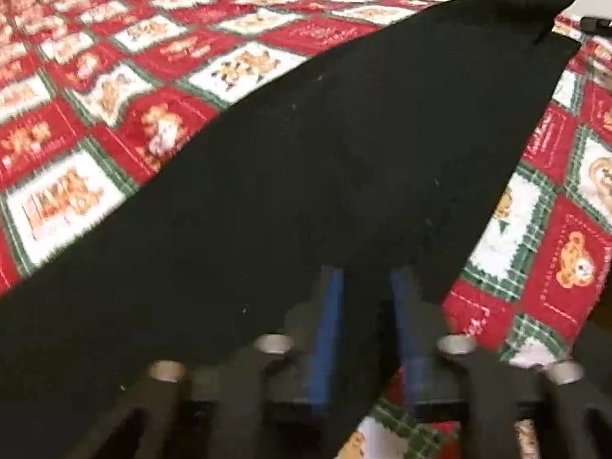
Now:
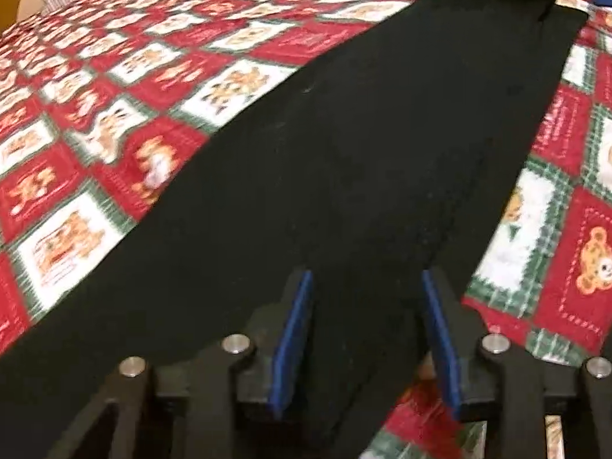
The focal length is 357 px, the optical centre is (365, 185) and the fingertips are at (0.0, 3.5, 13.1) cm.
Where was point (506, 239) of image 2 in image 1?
[497, 232]
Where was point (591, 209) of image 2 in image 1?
[572, 215]
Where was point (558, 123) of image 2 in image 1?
[546, 137]
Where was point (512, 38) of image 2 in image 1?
[509, 57]
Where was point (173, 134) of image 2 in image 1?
[181, 104]
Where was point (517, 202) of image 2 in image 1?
[507, 201]
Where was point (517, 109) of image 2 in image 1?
[510, 123]
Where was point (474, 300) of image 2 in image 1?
[467, 283]
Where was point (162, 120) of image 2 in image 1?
[168, 90]
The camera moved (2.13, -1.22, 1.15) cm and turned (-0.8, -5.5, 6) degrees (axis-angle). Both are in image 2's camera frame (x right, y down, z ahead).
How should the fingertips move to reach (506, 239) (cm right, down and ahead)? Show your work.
Same point in image 1: (497, 232)
Lens distortion: small
With the camera's turn undone = (497, 232) rotated by (0.8, 5.5, -6) degrees = (541, 212)
Shift in x = 541 − 506 = 35 px
Pixels from centre = 541 − 365 = 176 px
Depth = (focal length × move right − pixels from centre × move ahead) ÷ shift = (357 × 2.13 − 176 × 1.15) ÷ 35 = (760.41 − 202.4) ÷ 35 = 558.01 ÷ 35 = 15.9 cm
Right of the camera ≈ 6.7 cm
Down from the camera ≈ 2.6 cm
From the fingertips = (right, down, depth) − fingertips = (6.7, 2.6, 15.9) − (0.0, 3.5, 13.1) = (6.7, -0.9, 2.8) cm
Would closing now pinch that exact spot? no
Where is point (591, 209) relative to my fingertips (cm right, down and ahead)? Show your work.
Same point in image 1: (572, 215)
Lens distortion: too large to triangulate
Estimated depth ≈ 18.0 cm
Right of the camera ≈ 13.4 cm
Down from the camera ≈ 1.4 cm
From the fingertips = (right, down, depth) − fingertips = (13.4, 1.4, 18.0) − (0.0, 3.5, 13.1) = (13.4, -2.1, 4.9) cm
Would closing now pinch that exact spot? no
